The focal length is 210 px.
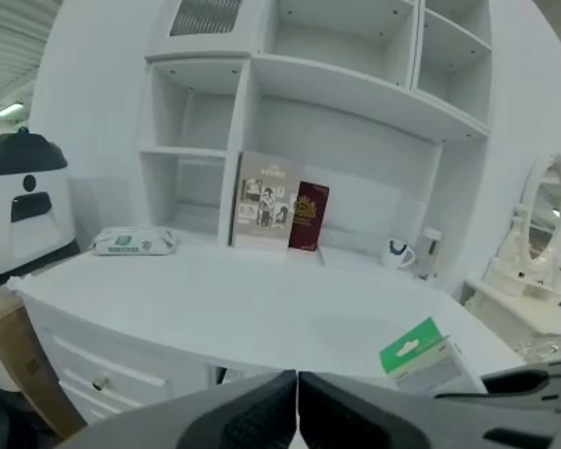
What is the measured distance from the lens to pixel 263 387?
7.4 centimetres

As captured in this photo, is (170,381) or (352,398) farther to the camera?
(170,381)

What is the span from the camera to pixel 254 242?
23.94 inches

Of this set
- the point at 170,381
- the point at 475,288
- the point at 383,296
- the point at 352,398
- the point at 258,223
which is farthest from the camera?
the point at 475,288

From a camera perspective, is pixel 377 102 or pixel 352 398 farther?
pixel 377 102

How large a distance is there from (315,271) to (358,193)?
380 mm

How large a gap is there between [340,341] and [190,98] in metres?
0.867

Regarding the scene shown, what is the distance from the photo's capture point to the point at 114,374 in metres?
0.224

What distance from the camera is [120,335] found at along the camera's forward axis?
0.206 m

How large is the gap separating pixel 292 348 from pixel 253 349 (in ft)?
0.169

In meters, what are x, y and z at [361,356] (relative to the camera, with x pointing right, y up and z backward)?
(0.111, -0.177, -0.234)

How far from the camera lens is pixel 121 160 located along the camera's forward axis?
27.30 inches

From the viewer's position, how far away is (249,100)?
546 mm

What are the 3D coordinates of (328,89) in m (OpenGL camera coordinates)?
(0.129, 0.390, -0.562)

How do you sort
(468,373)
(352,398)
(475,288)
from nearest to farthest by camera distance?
(352,398) → (468,373) → (475,288)

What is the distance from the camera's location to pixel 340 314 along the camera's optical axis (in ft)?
1.087

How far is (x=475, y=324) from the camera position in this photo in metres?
0.343

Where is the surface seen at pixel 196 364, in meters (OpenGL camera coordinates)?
(-0.106, -0.165, -0.208)

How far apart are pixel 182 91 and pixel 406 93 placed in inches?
26.49

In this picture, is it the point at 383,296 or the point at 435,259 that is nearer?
the point at 383,296

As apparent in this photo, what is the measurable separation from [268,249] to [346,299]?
0.969 ft

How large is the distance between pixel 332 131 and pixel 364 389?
769mm

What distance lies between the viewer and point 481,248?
0.727m
